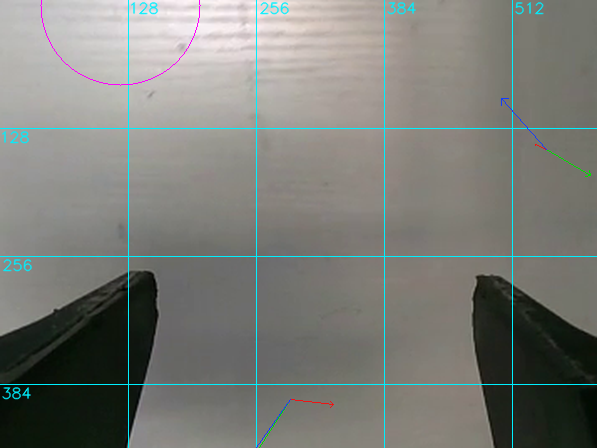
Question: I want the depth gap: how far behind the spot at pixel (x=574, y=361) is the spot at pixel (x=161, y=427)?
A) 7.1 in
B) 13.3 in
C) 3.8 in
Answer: A)

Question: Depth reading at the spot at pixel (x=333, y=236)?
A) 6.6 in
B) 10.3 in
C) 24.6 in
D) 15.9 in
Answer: B)

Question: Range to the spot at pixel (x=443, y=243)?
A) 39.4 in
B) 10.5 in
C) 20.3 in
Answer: B)

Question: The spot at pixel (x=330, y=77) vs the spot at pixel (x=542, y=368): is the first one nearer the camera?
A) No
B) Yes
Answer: A)

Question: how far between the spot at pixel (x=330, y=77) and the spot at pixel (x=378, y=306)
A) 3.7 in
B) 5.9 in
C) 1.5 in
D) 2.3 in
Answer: A)

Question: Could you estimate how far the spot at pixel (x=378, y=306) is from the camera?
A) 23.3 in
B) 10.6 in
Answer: B)

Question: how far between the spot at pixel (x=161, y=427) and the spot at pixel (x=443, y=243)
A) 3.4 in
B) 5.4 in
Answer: B)

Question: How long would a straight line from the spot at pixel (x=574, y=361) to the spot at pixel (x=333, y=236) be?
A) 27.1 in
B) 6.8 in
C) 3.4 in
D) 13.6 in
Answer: B)

